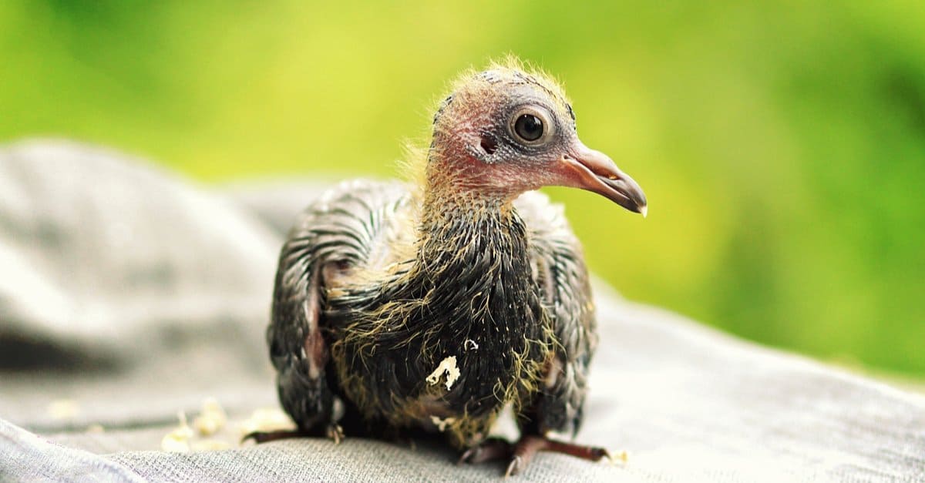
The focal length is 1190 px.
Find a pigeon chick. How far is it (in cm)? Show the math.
Pixel: (450, 284)
Opposite edges: (337, 440), (567, 101)
Span in the image = √((567 − 337)² + (440 − 101)²) = 410 px
Physical span ≈ 9.2 cm
Distance from the camera = focal length × physical span ÷ span in the image = 1190 × 9.2 ÷ 410 = 26.7 cm
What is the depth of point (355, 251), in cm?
28.3
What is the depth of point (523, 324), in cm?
26.2
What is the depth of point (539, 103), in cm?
25.2
